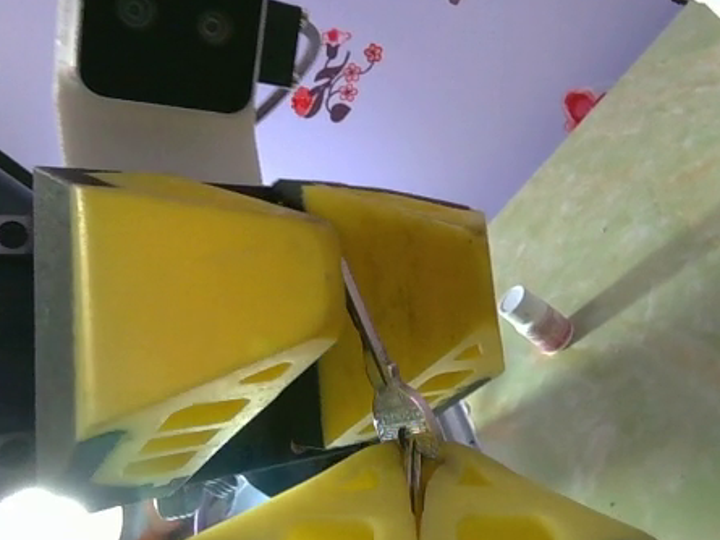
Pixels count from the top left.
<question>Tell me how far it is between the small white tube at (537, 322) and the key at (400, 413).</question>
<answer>About 0.36 m.</answer>
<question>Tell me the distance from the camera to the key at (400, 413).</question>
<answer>About 0.09 m.</answer>
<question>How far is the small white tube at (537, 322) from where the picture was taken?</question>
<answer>About 0.44 m.</answer>
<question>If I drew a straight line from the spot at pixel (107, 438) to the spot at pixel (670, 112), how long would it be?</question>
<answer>About 0.55 m.</answer>
